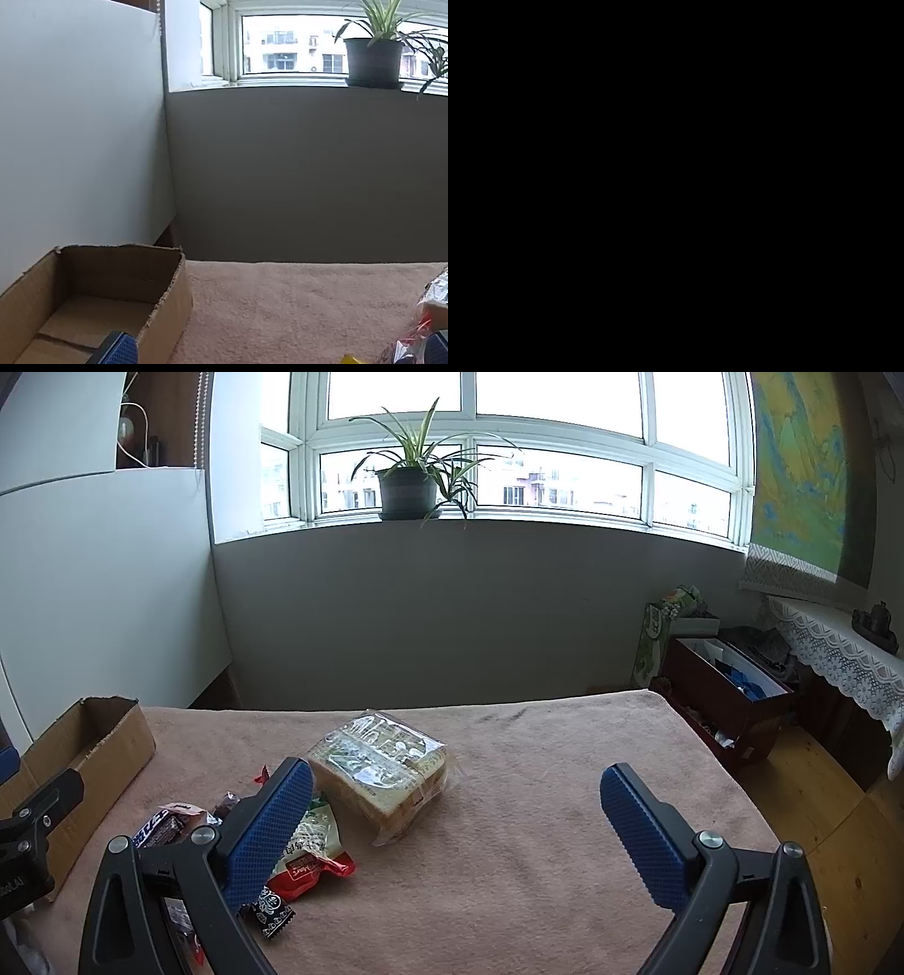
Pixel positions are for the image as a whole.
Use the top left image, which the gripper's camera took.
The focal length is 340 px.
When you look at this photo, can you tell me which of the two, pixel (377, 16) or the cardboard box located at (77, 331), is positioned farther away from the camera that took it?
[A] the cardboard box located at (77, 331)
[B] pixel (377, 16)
[B]
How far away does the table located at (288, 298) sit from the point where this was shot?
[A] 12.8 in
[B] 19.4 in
[A]
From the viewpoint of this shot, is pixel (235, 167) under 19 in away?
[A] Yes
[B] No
[B]
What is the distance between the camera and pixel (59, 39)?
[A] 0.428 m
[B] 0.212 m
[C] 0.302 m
[A]
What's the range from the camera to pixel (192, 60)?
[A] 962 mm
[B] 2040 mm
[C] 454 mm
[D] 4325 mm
[A]
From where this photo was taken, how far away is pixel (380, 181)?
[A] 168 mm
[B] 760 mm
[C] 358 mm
[B]
